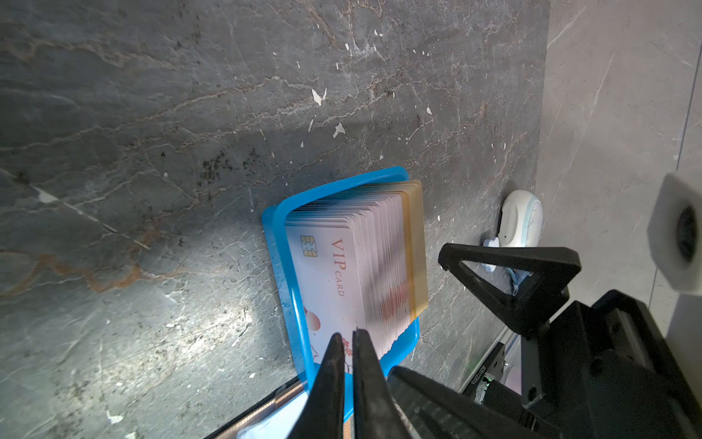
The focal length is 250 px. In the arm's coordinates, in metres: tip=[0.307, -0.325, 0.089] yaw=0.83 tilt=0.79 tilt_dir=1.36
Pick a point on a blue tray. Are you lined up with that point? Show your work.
Blue tray: pixel (393, 174)
Spot straight below the gripper: (304, 314)
Gap right in the image ≈ 0.059 m
Gap up in the image ≈ 0.065 m
Image right, in the arm's axes = (cos(yaw), sin(yaw)) = (cos(0.83), sin(0.83)) = (0.675, 0.738)
Image up, in the arm's axes = (-sin(yaw), cos(yaw)) = (-0.738, 0.675)
Move = gap right × image right + gap up × image up = 0.059 × (0.675, 0.738) + 0.065 × (-0.738, 0.675) = (-0.008, 0.087) m
Goal = tip + move = (0.307, -0.325) + (-0.008, 0.087) = (0.299, -0.238) m
Distance to move = √((-0.008)² + 0.087²) = 0.087 m
Lined up (within 0.02 m)? 0.087 ≥ 0.02, so no
